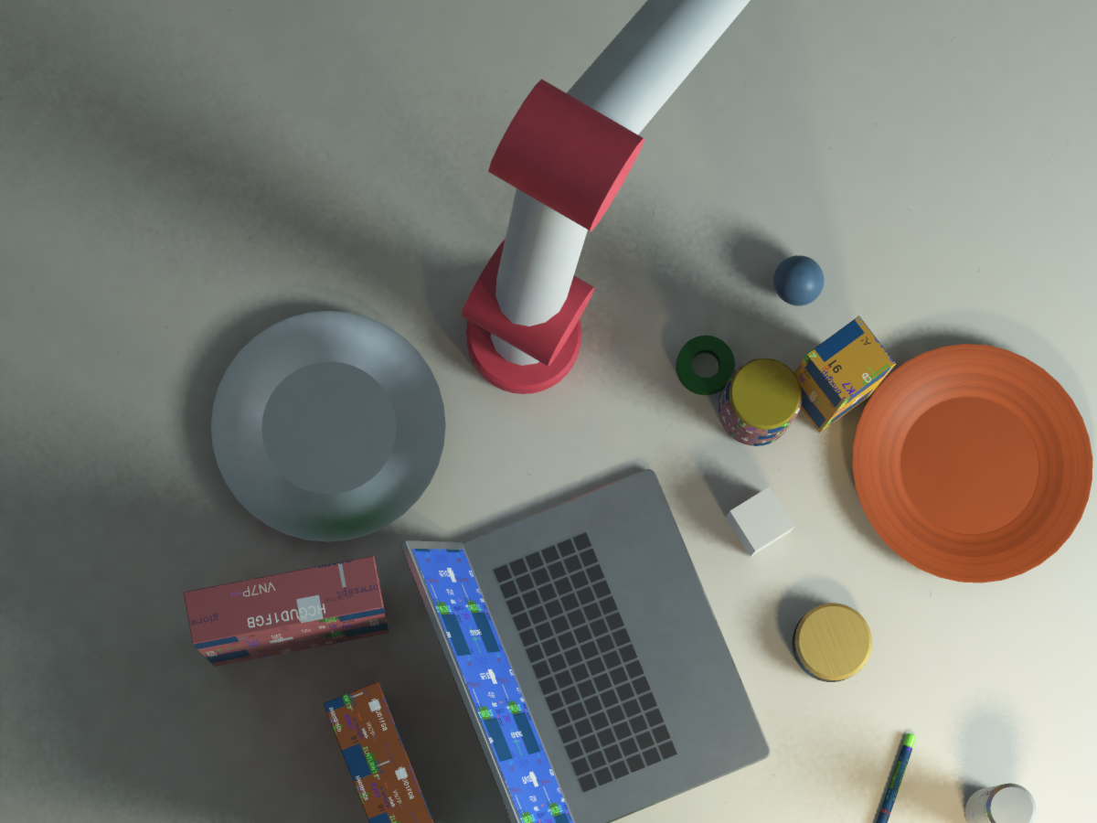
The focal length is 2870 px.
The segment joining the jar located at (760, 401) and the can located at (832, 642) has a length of 0.28m.
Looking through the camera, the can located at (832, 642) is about 3.14m away.
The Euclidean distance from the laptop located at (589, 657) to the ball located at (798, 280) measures 0.48m.
